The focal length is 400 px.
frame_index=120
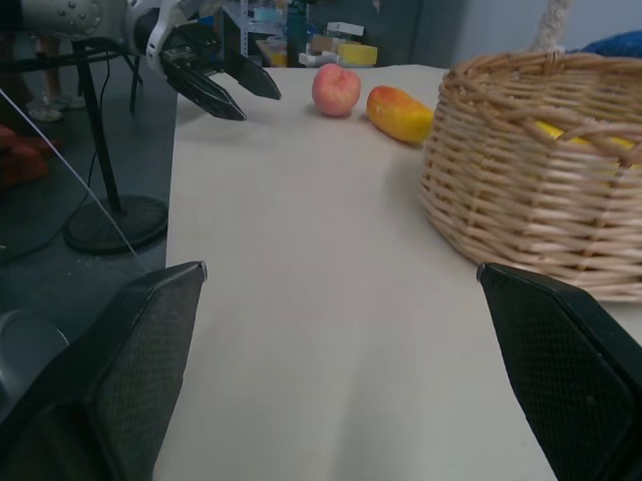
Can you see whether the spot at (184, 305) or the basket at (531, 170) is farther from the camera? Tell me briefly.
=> The basket at (531, 170), it's more distant.
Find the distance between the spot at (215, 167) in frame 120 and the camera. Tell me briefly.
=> Approximately 35.0 cm.
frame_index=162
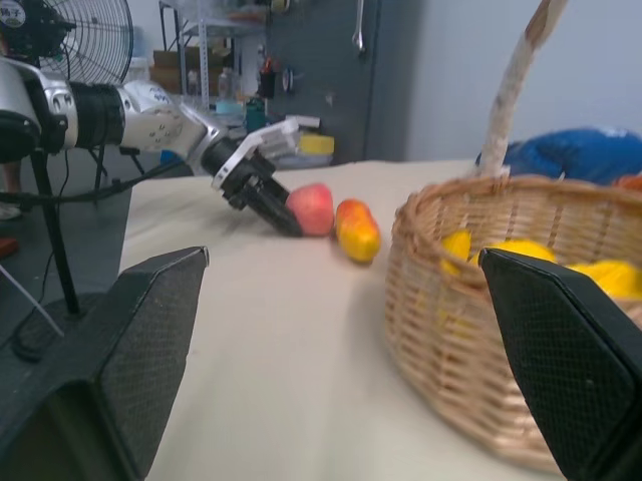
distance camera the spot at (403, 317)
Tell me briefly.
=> I'd say 24.4 cm.
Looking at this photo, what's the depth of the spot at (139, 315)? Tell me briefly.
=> It's about 6.5 cm away.
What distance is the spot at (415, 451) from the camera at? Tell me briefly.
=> Around 20.8 cm.
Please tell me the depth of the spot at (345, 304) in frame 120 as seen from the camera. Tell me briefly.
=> 21.9 cm.
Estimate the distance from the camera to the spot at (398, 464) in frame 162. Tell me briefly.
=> The depth is 20.1 cm.
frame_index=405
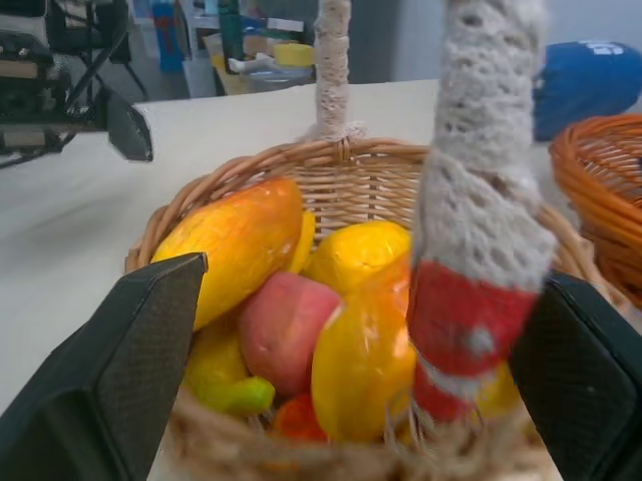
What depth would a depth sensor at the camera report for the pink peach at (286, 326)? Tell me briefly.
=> 17.2 cm.
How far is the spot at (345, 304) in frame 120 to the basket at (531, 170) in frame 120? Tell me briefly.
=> roughly 11.9 cm
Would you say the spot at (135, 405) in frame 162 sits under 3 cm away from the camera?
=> No.
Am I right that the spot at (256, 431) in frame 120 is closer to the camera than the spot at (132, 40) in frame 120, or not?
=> Yes.
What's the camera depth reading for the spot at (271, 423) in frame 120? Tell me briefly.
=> About 16.0 cm.
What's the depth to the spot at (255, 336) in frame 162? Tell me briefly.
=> Close to 29.6 cm.
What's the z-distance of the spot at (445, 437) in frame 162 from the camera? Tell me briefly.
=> The depth is 21.6 cm.
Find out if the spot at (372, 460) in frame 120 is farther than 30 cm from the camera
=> No.
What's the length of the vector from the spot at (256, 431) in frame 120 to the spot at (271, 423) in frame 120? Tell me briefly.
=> Somewhere around 0.7 cm.
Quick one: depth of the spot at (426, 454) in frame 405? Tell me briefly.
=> About 8.2 cm from the camera.
